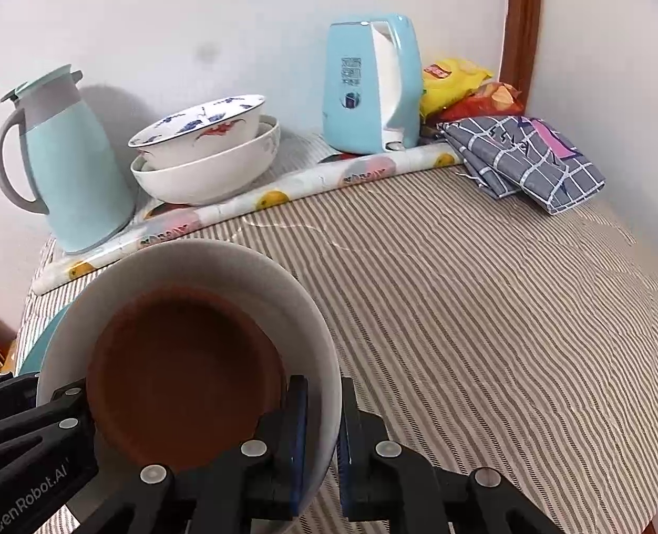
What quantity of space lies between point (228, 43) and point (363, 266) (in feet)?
1.253

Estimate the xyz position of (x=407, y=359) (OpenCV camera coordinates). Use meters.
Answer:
(0.061, 0.071, 0.237)

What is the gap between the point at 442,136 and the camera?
1.472 ft

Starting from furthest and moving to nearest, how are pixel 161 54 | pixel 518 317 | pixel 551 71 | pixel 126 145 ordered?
pixel 551 71 > pixel 126 145 > pixel 161 54 > pixel 518 317

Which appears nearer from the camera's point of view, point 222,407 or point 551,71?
point 222,407

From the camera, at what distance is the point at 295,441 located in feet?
0.253

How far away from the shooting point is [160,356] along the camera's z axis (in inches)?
4.27

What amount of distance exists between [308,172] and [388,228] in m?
0.119

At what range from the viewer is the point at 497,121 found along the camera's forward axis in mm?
412

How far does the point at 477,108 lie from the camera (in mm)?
454

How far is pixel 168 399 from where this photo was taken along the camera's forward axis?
0.336ft

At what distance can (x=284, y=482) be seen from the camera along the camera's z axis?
6.4 cm

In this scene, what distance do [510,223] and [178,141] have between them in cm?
39.0

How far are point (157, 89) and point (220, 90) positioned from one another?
97 mm

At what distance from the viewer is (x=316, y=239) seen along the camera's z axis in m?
0.332

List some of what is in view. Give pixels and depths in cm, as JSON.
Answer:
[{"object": "pale blue electric kettle", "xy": [370, 87], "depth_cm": 37.5}]

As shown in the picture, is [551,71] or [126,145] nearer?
[126,145]

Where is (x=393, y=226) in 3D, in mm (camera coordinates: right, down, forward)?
(70, -45, 347)
